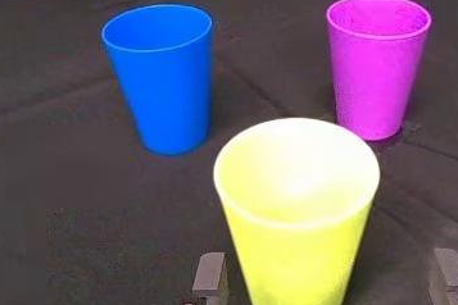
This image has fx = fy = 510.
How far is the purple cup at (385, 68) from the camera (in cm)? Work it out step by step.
Physical span ≈ 5.5 cm
Endpoints: (331, 53), (415, 77)
Apparent span = √((415 − 331)² + (77 − 53)²) = 87 px
Depth = focal length × physical span ÷ apparent span = 510 × 5.5 ÷ 87 = 32.2 cm
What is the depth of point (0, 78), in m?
0.408
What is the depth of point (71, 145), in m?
0.339
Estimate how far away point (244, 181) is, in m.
0.214
